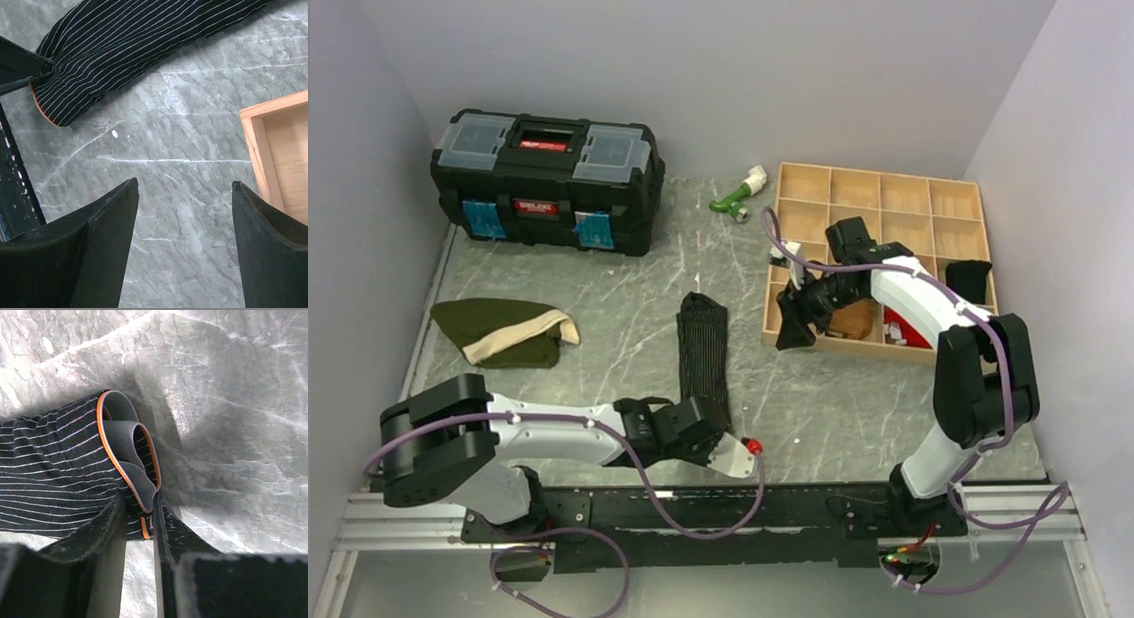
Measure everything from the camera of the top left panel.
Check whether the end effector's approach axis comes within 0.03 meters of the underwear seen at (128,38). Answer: No
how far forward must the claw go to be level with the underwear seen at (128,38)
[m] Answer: Only counting the approach direction, the underwear seen at (128,38) is forward of the fingertip plane by 0.136 meters.
